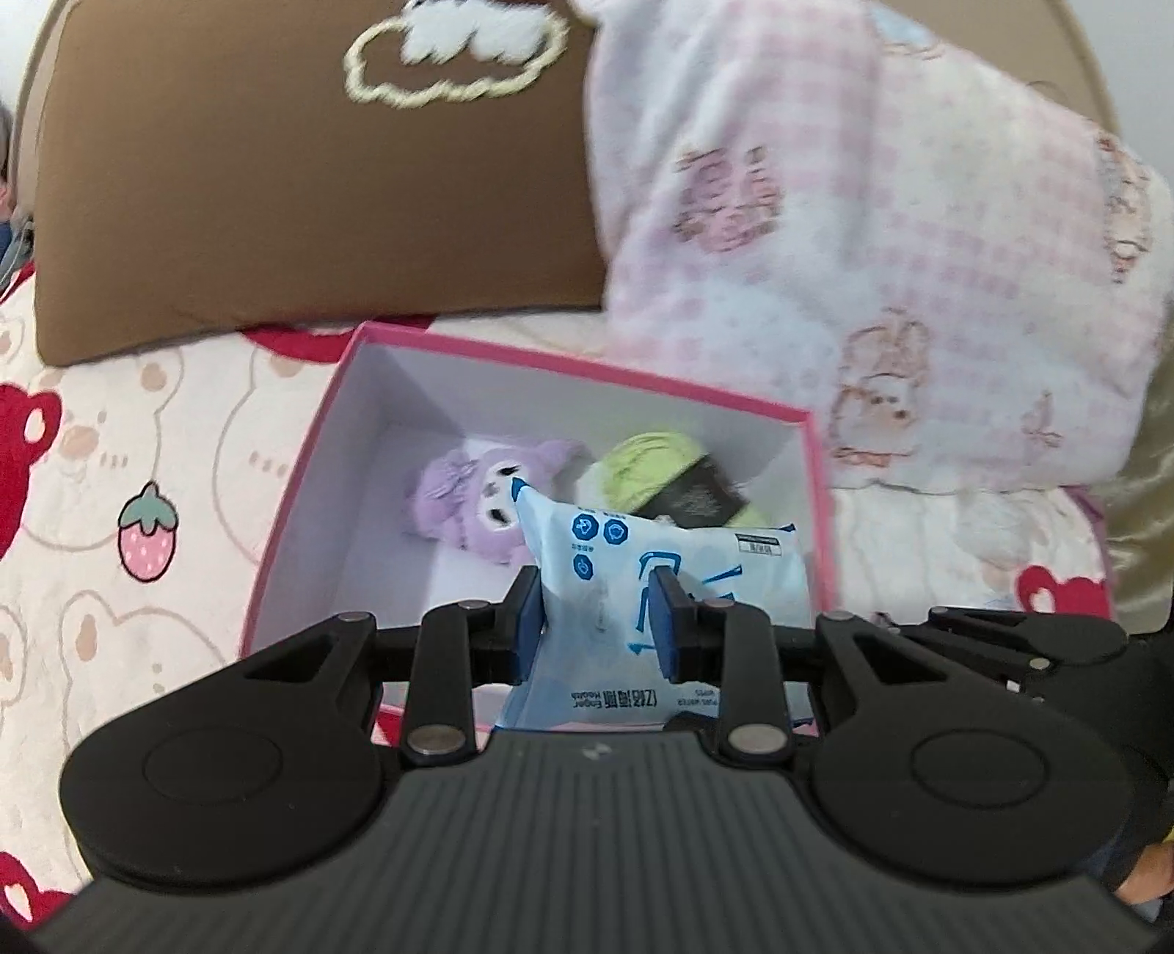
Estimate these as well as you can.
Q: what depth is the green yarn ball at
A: ~0.334 m
